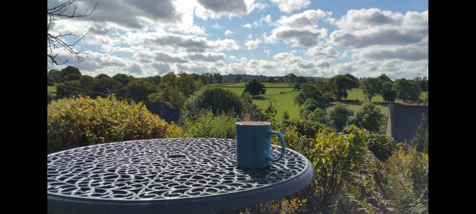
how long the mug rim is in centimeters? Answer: 7.8 cm
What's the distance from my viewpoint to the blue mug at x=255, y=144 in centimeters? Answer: 90.3 cm
